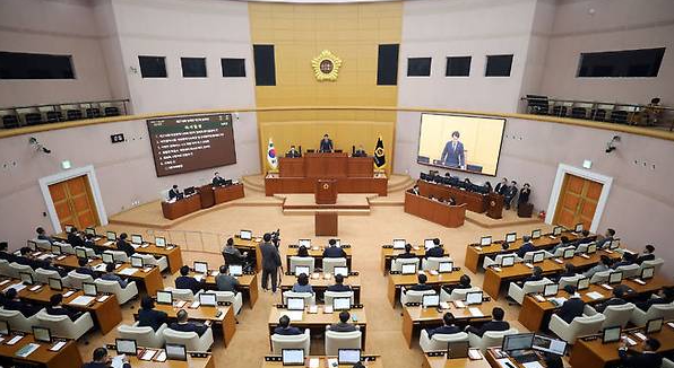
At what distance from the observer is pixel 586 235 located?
11214mm

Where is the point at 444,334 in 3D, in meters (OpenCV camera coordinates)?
(1.96, 2.75, 6.31)

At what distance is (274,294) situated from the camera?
30.0 feet

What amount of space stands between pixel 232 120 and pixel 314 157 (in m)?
4.74

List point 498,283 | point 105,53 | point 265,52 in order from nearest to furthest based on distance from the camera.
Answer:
point 498,283 < point 105,53 < point 265,52

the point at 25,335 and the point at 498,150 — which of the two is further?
the point at 498,150

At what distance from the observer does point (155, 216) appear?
46.0ft

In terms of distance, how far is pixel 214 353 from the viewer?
23.3ft

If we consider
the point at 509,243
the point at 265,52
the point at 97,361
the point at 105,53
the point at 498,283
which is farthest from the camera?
the point at 265,52

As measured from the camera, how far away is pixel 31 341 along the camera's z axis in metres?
6.26

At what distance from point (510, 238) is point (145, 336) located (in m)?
9.91

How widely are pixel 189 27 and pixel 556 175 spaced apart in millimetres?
16636

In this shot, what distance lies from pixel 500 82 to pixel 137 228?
16.3 m

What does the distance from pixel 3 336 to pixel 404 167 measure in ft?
53.2

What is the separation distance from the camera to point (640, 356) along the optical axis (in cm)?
575

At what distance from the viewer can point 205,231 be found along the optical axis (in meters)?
13.1

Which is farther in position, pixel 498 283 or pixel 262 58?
pixel 262 58

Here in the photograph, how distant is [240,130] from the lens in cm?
1765

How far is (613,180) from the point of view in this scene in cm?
1129

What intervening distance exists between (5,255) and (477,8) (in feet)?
62.1

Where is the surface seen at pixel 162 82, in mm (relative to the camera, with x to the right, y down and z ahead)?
(-7762, -4498, 15018)

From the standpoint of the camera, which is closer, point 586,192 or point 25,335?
point 25,335

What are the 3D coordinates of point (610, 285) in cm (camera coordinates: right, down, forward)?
(653, 242, 836)
